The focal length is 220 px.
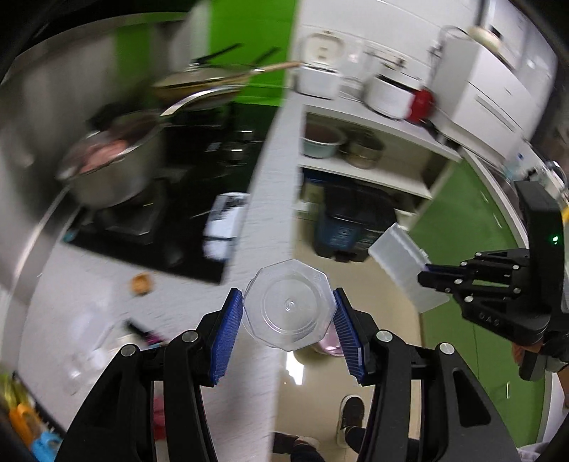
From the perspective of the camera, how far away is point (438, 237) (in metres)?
1.059

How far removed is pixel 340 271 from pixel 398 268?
3.413 feet

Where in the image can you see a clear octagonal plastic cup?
[289,305]

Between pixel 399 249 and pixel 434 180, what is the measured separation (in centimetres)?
138.6

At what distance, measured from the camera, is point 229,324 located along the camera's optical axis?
9.2 centimetres

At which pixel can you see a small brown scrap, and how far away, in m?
(142, 283), 0.278 m

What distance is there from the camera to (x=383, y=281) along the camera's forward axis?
1.254 meters

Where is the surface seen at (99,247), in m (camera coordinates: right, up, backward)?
(-0.354, -0.012, -0.303)

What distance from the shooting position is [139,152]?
252mm

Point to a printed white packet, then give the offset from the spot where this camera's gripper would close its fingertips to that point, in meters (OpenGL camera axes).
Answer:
[225,223], offset (-0.105, 0.065, -0.237)

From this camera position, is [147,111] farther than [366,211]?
No

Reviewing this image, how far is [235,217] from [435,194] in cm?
128.1

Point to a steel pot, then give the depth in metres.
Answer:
(110, 166), 0.218 metres

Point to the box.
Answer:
[405, 267]

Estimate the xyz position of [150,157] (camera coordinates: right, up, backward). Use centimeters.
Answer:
(-21.8, 13.4, -28.2)

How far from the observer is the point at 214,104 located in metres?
0.513

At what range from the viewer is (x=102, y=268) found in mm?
287

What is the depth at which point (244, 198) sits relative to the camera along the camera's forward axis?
0.409m

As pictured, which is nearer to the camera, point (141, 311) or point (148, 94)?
point (141, 311)

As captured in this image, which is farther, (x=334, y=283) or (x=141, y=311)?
(x=334, y=283)

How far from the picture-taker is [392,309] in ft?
3.768

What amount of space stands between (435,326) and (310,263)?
834mm
